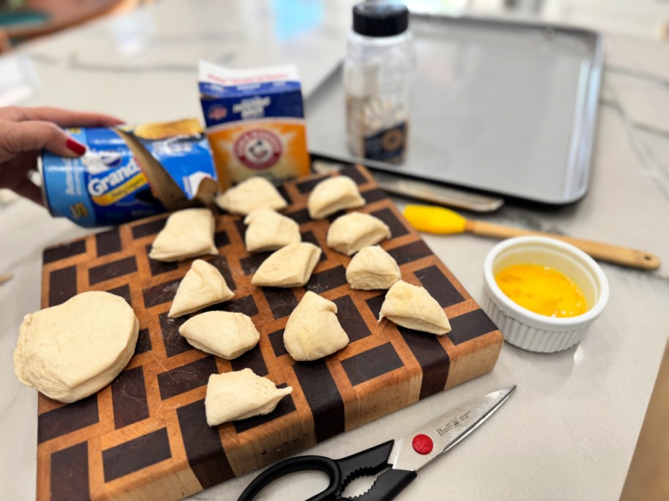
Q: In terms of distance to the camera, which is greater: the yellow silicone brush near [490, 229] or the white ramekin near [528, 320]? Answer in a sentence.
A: Between the yellow silicone brush near [490, 229] and the white ramekin near [528, 320], the one lying at greater depth is the yellow silicone brush.
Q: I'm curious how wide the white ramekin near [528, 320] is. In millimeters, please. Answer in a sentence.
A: Edge to edge, the white ramekin near [528, 320] spans 86 mm.
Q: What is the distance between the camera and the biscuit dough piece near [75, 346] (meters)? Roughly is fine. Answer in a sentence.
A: From the lens, the biscuit dough piece near [75, 346] is about 0.37 m away.
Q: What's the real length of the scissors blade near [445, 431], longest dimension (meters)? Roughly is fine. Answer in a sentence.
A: The overall length of the scissors blade near [445, 431] works out to 0.09 m.
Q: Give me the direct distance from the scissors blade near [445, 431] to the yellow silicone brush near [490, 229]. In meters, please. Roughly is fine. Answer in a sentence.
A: The scissors blade near [445, 431] and the yellow silicone brush near [490, 229] are 0.20 m apart.
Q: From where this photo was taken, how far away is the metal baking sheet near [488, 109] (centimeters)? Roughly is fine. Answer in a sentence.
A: The distance between the lens and the metal baking sheet near [488, 109] is 66 cm.
